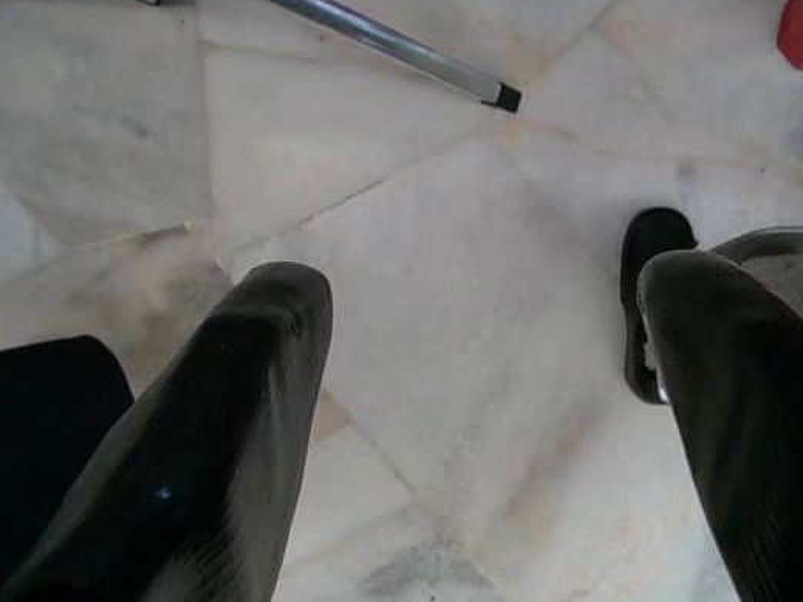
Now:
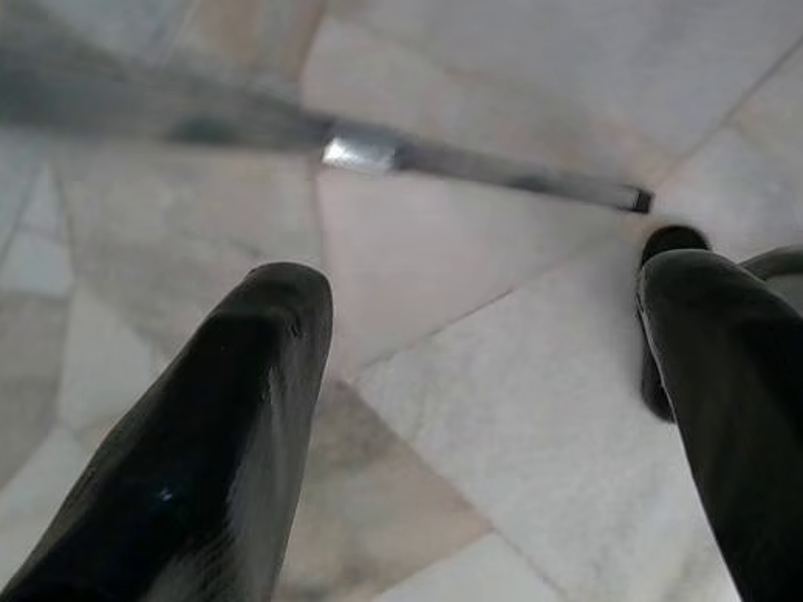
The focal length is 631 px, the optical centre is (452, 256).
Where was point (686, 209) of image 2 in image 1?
[552, 111]
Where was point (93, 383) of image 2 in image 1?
out of view
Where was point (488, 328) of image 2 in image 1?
[356, 218]
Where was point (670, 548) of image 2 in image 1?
[516, 448]
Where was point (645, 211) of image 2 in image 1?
[514, 110]
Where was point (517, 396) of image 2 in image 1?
[380, 288]
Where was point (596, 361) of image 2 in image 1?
[457, 256]
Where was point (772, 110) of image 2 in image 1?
[639, 17]
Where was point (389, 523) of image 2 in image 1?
hidden
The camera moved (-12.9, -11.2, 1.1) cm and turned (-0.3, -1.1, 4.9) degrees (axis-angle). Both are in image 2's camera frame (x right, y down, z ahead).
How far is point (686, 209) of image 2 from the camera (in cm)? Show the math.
In image 1: (552, 111)
Lens distortion: small
Corrected for the turn = (552, 111) rotated by (0.3, 1.1, -4.9) degrees = (552, 99)
Disparity in x = 552 − 686 = -134 px
Pixels from centre = 552 − 452 = 100 px
Depth = (focal length × move right − pixels from centre × move ahead) ÷ disparity = (631 × (-12.9) − 100 × 1.1) ÷ (-134) = (-8139.9 − 110) ÷ (-134) = -8249.9 ÷ (-134) = 61.6 cm
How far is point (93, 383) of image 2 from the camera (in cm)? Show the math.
In image 1: out of view, so can't triangulate
Depth by eye ≈ 77.5 cm
